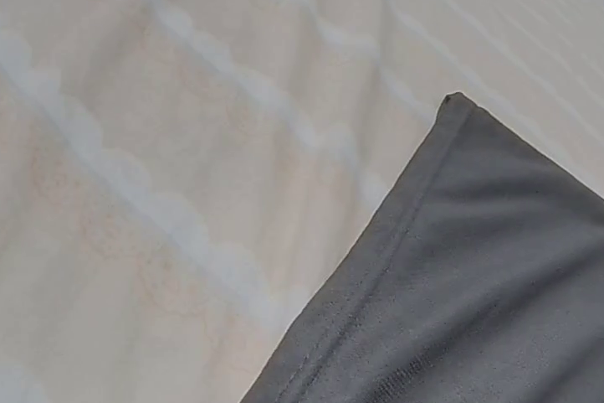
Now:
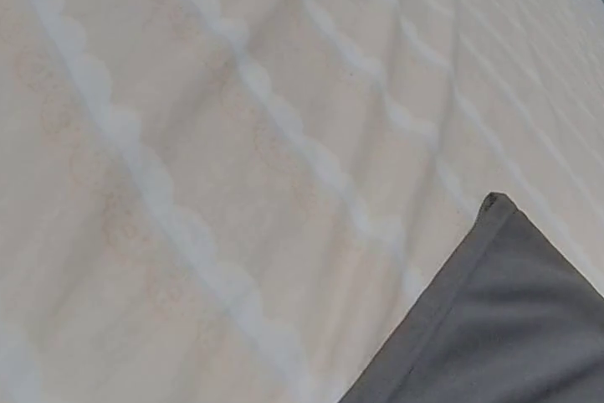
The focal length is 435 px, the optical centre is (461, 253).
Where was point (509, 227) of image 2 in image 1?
[471, 124]
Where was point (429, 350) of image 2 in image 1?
[401, 252]
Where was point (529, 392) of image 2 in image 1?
[522, 286]
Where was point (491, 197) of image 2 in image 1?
[447, 99]
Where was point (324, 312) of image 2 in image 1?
[277, 227]
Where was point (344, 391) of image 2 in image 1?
[311, 305]
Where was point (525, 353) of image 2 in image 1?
[511, 247]
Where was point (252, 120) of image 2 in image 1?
[176, 57]
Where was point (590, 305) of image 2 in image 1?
[575, 196]
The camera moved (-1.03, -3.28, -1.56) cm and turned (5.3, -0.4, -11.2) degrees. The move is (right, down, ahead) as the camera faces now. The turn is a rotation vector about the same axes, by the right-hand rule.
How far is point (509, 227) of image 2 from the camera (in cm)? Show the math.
Match in image 1: (471, 124)
Lens distortion: small
Without the rotation = (471, 124) rotated by (-5.3, 0.4, 11.2) degrees = (494, 171)
Disparity in y = 171 − 227 = -56 px
Pixels from centre = 171 − 253 = -82 px
Depth = (focal length × move down − pixels from centre × move ahead) ÷ disparity = (435 × (-3.28) − (-82) × (-1.56)) ÷ (-56) = (-1426.8 − 127.92) ÷ (-56) = -1554.72 ÷ (-56) = 27.8 cm
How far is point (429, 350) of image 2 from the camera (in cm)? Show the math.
Match in image 1: (401, 252)
Lens distortion: small
Without the rotation = (401, 252) rotated by (-5.3, 0.4, 11.2) degrees = (401, 281)
Disparity in y = 281 − 350 = -69 px
Pixels from centre = 281 − 253 = 28 px
Depth = (focal length × move down − pixels from centre × move ahead) ÷ disparity = (435 × (-3.28) − 28 × (-1.56)) ÷ (-69) = (-1426.8 − (-43.68)) ÷ (-69) = -1383.12 ÷ (-69) = 20.0 cm
